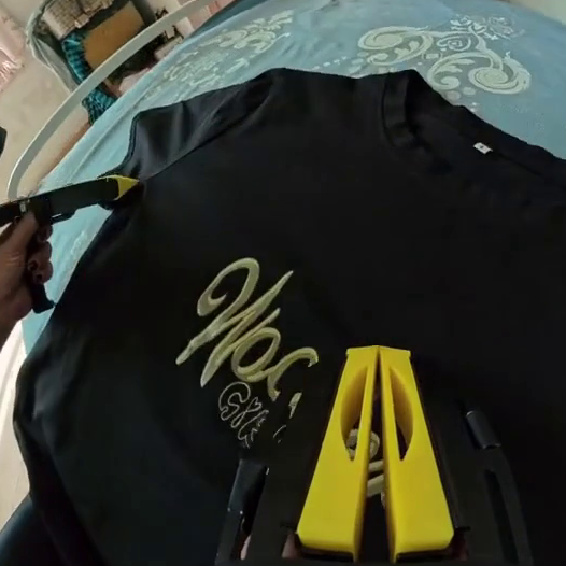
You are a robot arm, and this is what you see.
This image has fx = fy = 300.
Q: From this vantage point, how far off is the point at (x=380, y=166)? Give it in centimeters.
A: Around 27.1 centimeters.
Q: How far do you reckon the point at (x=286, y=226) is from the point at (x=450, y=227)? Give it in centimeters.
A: Around 13.9 centimeters.
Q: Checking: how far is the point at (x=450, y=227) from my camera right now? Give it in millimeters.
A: Around 216 millimeters.
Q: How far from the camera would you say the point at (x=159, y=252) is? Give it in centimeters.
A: Around 33.3 centimeters.
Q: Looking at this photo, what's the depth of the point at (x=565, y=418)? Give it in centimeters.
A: Around 12.0 centimeters.
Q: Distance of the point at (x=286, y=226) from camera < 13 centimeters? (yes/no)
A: No.
